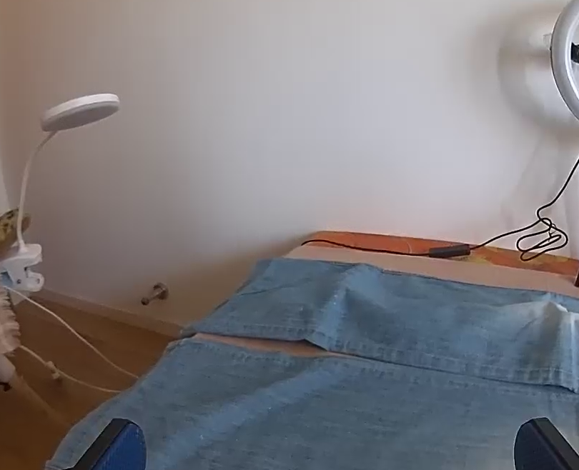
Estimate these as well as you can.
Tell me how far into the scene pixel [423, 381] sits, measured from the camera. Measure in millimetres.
Maybe 391 millimetres.
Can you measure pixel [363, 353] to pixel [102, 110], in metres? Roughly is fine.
~0.39 metres
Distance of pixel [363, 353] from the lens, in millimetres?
About 449 millimetres.
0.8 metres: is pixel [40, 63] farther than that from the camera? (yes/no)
Yes.
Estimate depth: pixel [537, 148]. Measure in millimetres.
It's roughly 647 millimetres from the lens.
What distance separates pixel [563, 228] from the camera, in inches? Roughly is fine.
26 inches from the camera.
